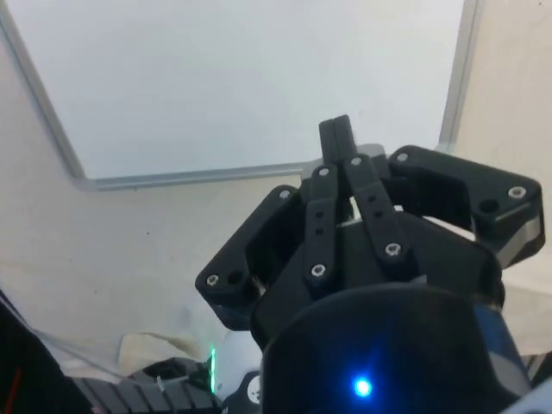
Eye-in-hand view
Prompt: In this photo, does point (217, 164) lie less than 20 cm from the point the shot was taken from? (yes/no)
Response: no

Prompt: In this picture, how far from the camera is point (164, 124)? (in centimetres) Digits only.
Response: 50.5

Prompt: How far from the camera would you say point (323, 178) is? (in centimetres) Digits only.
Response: 18.0

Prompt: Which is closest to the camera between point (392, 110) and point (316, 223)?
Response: point (316, 223)

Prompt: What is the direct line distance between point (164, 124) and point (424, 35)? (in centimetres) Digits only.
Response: 24.9

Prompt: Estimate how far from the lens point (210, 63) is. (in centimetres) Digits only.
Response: 45.9

